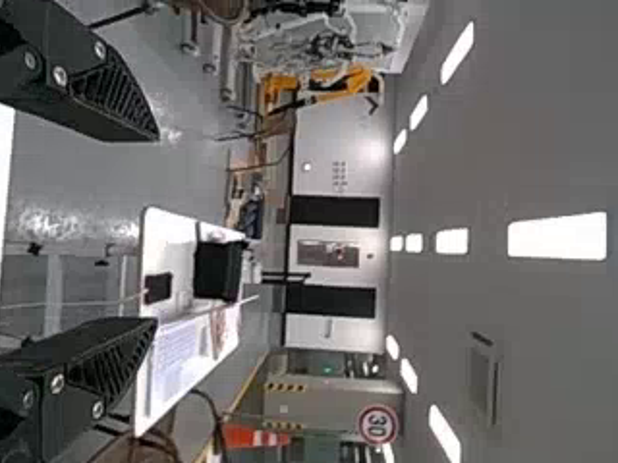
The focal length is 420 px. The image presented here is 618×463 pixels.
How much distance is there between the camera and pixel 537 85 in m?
3.270

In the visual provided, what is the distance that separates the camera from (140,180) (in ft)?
8.400

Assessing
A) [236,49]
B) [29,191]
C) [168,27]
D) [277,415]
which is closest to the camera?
[29,191]

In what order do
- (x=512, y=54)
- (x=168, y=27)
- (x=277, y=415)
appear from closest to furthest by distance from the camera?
(x=168, y=27) → (x=512, y=54) → (x=277, y=415)

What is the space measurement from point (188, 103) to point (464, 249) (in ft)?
11.096

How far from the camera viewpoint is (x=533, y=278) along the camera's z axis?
3.195 metres

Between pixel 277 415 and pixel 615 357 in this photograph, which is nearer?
pixel 615 357

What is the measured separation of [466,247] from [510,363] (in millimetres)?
1553

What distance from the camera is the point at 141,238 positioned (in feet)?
3.543

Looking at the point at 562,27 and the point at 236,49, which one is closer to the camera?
the point at 562,27

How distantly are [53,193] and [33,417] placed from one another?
193.0 centimetres

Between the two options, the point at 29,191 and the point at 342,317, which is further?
the point at 342,317

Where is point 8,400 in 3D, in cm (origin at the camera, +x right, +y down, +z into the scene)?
(-9.2, 5.2, 12.5)

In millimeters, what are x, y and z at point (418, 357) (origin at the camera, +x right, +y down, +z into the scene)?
(1735, 2019, 6687)

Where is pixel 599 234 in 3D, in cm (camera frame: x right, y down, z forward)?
(166.3, 1.7, 240.9)

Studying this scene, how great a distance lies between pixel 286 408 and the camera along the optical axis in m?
7.711

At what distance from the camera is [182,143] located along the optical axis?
3.219 m

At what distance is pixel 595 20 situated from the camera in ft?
8.388

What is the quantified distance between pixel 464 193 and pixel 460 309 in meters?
1.352

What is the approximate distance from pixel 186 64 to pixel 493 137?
2.916 m

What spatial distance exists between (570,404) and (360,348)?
6126mm

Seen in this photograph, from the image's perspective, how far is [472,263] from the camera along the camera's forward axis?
14.908 feet

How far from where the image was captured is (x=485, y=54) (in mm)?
4394
